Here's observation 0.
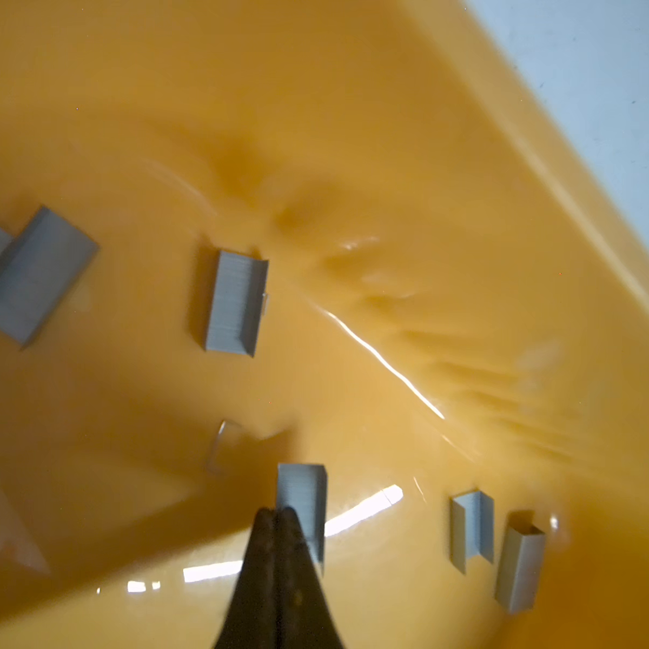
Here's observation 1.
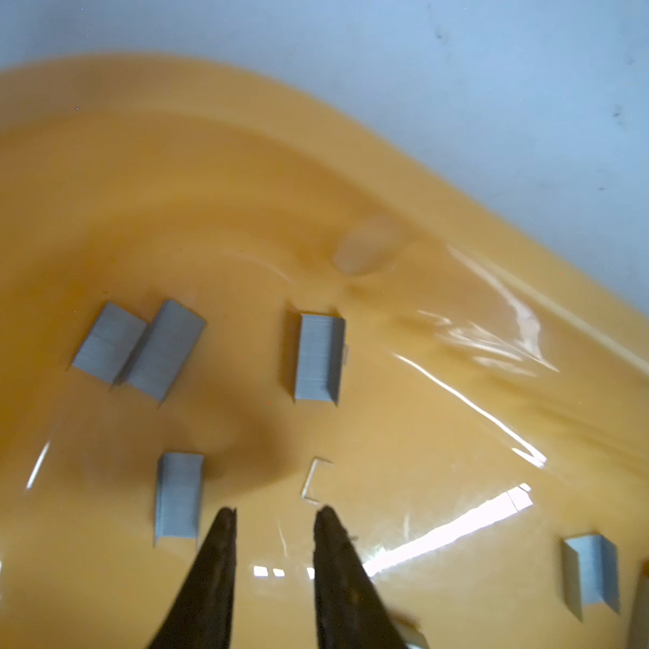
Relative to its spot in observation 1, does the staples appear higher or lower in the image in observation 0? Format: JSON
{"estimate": "higher"}

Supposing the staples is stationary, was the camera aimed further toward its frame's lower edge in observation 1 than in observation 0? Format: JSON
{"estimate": "no"}

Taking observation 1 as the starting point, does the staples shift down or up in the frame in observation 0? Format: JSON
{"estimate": "up"}

